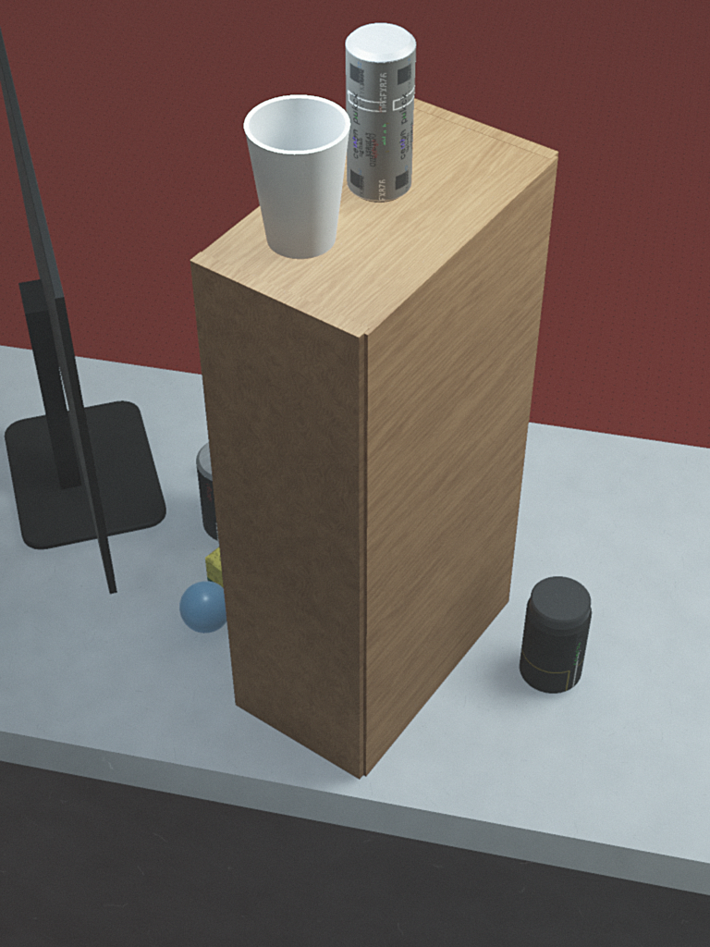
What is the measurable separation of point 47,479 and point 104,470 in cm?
6.9

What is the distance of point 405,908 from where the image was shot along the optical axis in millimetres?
917

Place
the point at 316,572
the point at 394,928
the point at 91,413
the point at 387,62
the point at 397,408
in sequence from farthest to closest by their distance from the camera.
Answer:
1. the point at 91,413
2. the point at 316,572
3. the point at 397,408
4. the point at 387,62
5. the point at 394,928

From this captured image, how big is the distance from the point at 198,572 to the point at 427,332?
61.5 centimetres

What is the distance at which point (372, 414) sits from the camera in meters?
1.166

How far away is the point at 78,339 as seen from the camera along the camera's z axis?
10.927ft

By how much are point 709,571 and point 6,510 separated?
823 millimetres

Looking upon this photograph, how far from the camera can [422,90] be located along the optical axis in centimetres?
404.7

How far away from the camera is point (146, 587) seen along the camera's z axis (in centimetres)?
169.6

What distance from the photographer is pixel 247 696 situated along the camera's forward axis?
1555mm

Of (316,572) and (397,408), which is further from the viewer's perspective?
(316,572)

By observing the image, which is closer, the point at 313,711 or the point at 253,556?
the point at 253,556

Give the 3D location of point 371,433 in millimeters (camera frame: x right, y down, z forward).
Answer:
(13, -32, 1180)

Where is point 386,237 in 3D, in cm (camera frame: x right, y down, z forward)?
(2.5, -18.6, 118.5)

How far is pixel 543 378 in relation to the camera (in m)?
3.236

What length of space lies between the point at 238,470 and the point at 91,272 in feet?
7.551

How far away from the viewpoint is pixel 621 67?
13.526 feet
